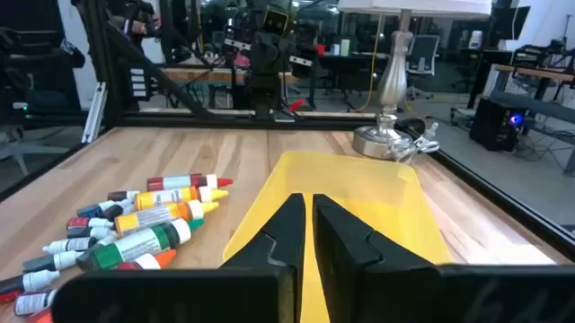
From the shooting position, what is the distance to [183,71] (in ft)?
5.364

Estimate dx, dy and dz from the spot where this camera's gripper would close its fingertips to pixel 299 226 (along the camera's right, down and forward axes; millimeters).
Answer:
(-7, 0, -30)

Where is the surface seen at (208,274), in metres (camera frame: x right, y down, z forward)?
(-0.009, 0.014, 0.035)

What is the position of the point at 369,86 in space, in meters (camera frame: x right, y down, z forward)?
(1.298, -1.122, 4.488)

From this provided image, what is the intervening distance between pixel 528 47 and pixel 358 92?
212.7 cm

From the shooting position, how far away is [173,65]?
1764 mm

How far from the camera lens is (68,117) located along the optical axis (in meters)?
0.710

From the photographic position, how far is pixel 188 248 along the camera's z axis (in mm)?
333

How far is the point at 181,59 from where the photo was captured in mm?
1976

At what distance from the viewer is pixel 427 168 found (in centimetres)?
57.1

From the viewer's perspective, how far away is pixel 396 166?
1.371 ft

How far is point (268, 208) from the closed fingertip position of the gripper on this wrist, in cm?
26.2

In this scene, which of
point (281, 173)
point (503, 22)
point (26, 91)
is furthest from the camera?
point (503, 22)

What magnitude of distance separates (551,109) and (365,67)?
2.353 meters

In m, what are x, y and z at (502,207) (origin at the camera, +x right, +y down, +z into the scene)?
(0.332, 0.074, 0.441)

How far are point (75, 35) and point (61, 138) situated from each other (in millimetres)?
976

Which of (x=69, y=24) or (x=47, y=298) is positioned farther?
(x=69, y=24)

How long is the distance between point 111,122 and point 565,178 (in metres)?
3.391

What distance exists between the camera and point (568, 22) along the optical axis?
333.7 centimetres

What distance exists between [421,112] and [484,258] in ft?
14.379

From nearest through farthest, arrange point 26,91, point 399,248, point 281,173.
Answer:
point 399,248, point 281,173, point 26,91

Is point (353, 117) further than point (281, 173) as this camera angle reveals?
Yes

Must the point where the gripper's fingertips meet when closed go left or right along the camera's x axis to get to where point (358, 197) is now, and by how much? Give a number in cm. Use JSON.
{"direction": "right", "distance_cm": 10.2}

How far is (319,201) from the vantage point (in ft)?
0.330

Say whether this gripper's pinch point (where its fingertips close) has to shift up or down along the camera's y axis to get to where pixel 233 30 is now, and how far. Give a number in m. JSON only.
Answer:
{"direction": "up", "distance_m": 0.256}

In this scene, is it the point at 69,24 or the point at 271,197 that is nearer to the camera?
the point at 271,197

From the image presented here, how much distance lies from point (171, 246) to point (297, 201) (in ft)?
0.849
